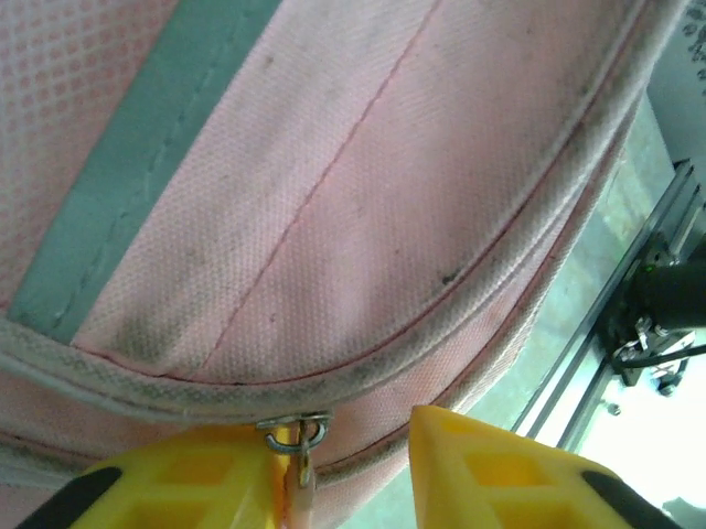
Q: Compute the norm of the vector from the spot at (85, 453) to the spot at (445, 280). Measure in millimeters.
A: 69 millimeters
Q: If I'm looking through this camera, how far away is the spot at (118, 413) (millimeters)?
A: 66 millimeters
Q: please estimate depth for the spot at (426, 269)
Measure in millimeters.
A: 75 millimeters
Q: Check if the spot at (85, 453) is closer to camera than the spot at (575, 416). Answer yes or no.
A: Yes
Q: Assess if the spot at (573, 346) is at a larger distance from the camera than the spot at (445, 280). Answer yes or no.
A: Yes
Q: How far is the spot at (589, 431) from me, looking through this camera (millimeters)?
A: 327 millimeters
